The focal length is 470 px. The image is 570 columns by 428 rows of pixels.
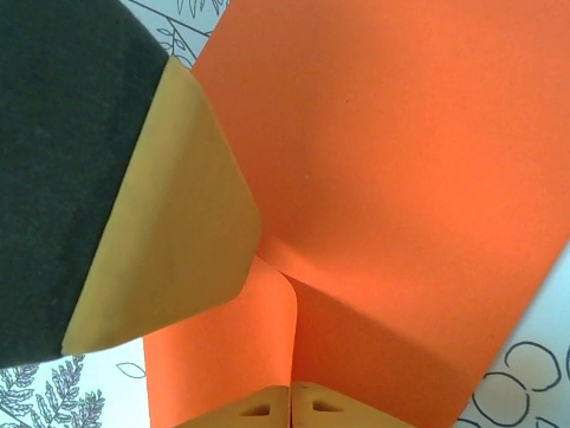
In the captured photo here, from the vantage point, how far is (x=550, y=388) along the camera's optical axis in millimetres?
78

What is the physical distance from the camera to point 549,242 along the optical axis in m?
0.083

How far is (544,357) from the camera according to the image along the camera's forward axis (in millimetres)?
80

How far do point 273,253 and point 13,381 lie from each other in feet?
0.284

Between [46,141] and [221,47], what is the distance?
86 mm

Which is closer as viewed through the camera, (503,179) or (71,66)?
(71,66)

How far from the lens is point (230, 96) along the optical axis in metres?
0.120

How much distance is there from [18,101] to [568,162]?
8.7 centimetres

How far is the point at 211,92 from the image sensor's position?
0.122 metres

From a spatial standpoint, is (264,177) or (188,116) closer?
(188,116)

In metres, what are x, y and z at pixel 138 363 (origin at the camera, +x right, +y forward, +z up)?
(-0.036, 0.113, -0.037)

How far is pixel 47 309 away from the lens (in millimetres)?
46

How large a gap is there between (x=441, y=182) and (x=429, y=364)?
0.036 metres

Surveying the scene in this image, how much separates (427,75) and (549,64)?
2.3 centimetres

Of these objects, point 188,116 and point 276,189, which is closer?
point 188,116

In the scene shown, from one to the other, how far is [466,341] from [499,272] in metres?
0.014

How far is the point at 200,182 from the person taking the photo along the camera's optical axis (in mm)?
58

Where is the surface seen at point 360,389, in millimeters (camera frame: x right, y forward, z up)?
(15, 90, -35)

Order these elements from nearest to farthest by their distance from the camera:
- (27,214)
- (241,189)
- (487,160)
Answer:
(27,214)
(241,189)
(487,160)

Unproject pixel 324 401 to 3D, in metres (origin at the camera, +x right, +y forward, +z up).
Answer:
(0.007, 0.082, -0.034)

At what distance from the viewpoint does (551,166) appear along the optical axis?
8.6 centimetres

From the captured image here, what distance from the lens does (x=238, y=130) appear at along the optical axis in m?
0.116

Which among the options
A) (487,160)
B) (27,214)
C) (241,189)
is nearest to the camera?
(27,214)
